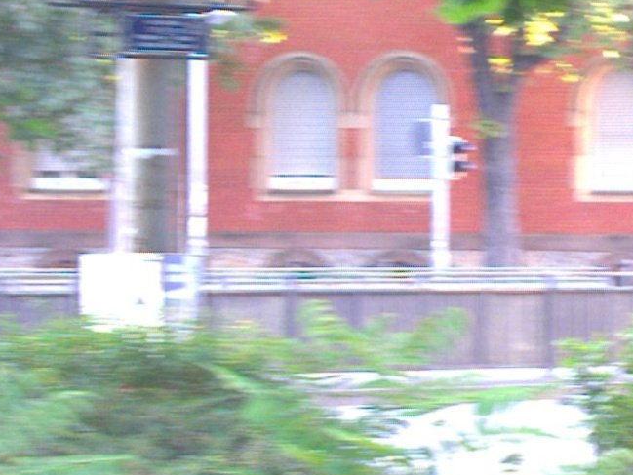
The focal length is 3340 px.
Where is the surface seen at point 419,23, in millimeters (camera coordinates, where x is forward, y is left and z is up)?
(63479, -1967, 4030)

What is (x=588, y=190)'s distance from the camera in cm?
6216

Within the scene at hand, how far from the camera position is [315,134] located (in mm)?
64323

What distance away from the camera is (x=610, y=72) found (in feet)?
192

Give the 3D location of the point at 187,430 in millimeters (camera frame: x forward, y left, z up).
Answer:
(12428, 476, -711)

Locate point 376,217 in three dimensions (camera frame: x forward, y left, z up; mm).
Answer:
(63782, -1161, 371)

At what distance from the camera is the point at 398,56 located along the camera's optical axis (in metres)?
63.7

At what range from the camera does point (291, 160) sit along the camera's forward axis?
64.2 metres

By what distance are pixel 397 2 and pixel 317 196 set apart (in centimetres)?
400

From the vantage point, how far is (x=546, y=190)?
62.3m

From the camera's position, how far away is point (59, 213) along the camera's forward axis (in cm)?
6478

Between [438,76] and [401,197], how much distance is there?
2410 mm

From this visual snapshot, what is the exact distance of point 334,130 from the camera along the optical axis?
64.2 metres

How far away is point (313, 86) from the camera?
64313 millimetres
